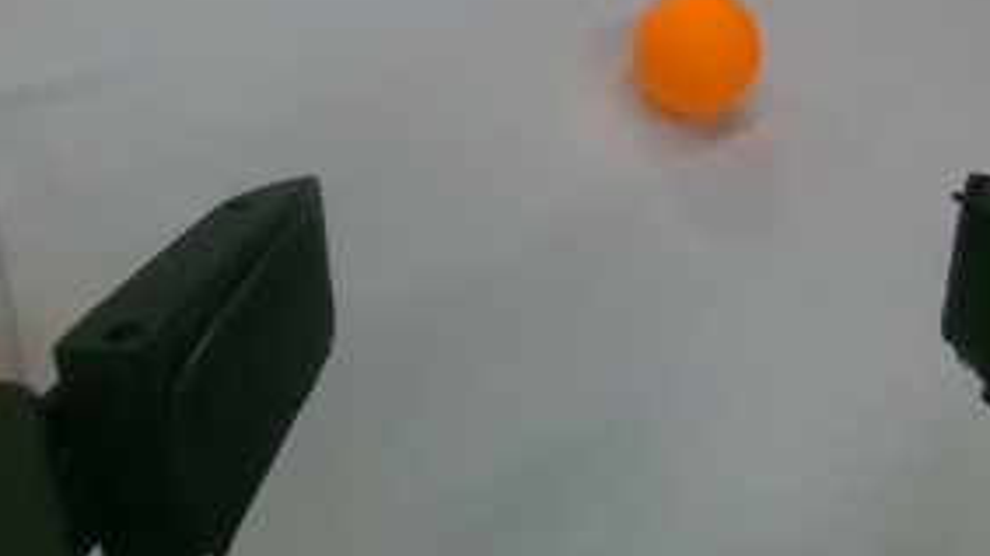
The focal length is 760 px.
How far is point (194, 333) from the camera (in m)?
0.07
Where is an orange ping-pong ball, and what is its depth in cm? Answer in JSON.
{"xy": [694, 54], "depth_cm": 22.3}
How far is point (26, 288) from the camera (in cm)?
18.1
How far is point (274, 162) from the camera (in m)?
0.21
